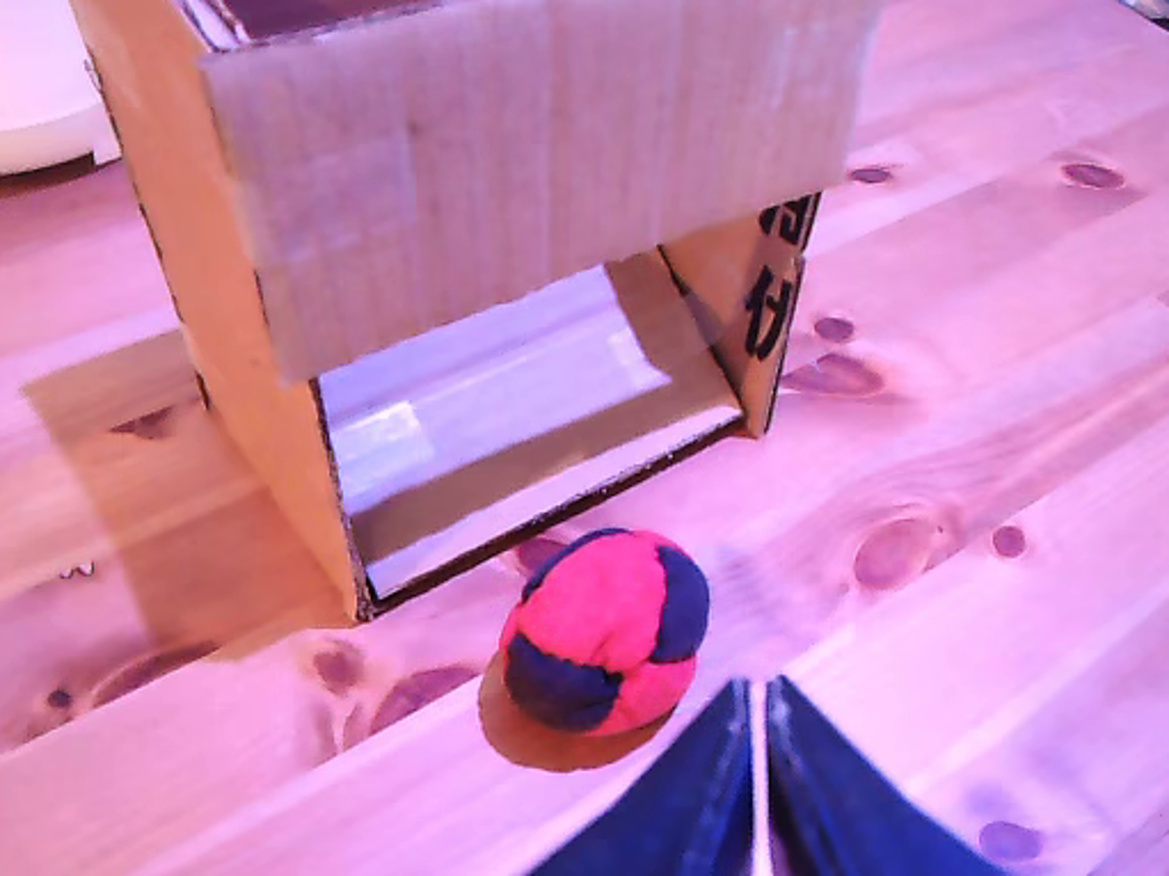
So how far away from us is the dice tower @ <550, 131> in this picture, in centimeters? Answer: 21.2 centimeters
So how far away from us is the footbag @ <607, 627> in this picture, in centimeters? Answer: 25.8 centimeters
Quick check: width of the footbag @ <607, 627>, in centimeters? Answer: 4.9 centimeters
